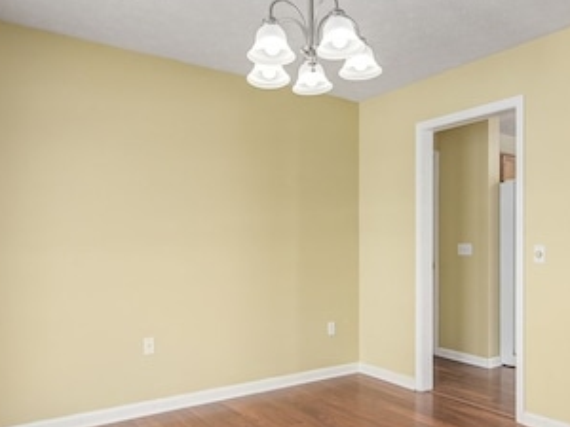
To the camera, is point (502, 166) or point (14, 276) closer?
point (14, 276)

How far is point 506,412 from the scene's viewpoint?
11.4 feet

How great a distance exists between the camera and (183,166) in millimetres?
3957

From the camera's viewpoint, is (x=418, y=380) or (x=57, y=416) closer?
(x=57, y=416)

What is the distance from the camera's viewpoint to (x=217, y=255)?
4.06 m

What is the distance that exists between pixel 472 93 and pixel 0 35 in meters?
3.17

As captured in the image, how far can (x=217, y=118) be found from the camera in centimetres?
412

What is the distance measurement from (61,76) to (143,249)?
49.2 inches

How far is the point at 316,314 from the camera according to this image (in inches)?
178

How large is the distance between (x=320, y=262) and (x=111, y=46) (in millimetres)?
2362

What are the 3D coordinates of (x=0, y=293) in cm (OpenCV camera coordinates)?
(-171, 50, 330)

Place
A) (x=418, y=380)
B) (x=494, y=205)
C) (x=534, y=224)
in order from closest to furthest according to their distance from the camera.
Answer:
(x=534, y=224), (x=418, y=380), (x=494, y=205)

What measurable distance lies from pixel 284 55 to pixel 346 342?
325 centimetres

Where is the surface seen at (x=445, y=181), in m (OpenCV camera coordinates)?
(1.76, -0.34, 5.36)

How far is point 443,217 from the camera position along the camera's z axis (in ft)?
17.7

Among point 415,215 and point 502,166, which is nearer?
point 415,215

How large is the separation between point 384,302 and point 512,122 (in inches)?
102

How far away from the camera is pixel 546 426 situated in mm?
3075

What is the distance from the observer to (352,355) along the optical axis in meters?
4.73

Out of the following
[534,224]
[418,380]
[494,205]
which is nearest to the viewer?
[534,224]

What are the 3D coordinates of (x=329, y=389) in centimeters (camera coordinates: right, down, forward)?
(40, 149, 418)

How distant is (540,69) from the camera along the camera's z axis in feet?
10.7

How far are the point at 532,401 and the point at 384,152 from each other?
2.41m
